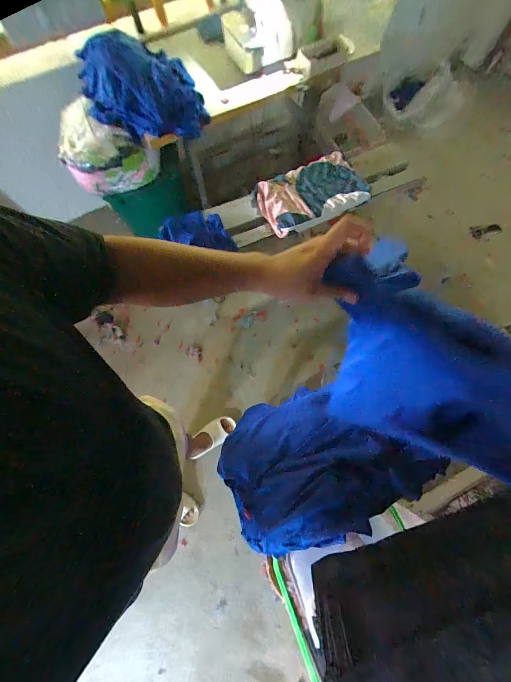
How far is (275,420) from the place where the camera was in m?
0.89

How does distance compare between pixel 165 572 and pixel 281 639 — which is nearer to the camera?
pixel 281 639

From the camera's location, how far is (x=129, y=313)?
1.45m

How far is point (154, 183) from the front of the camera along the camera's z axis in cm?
106.0

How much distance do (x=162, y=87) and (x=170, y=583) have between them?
6.461 ft

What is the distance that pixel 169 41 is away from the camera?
106.4 centimetres

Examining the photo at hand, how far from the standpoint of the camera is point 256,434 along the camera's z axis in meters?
0.87

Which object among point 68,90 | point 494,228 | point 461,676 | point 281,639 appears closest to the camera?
point 461,676

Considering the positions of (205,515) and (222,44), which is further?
(205,515)

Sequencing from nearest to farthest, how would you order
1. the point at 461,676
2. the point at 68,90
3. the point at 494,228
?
the point at 461,676 → the point at 68,90 → the point at 494,228

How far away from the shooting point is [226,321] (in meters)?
1.47

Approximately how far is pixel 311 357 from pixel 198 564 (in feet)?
3.66

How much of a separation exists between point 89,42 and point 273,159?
3.192ft

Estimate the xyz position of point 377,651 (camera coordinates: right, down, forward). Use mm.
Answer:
(192, 489, 414)

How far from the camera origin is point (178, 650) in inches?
44.06

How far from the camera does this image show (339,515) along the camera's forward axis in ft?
2.33

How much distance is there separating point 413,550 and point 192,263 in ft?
2.26

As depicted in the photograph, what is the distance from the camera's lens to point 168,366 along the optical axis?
143.9cm

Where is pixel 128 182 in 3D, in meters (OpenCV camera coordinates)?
(-0.503, -0.626, 1.041)

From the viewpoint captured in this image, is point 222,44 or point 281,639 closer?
point 222,44

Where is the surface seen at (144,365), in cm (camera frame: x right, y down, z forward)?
(-60.3, 13.4, 142.6)

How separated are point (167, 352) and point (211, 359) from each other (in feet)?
0.79

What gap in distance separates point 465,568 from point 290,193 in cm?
119.4
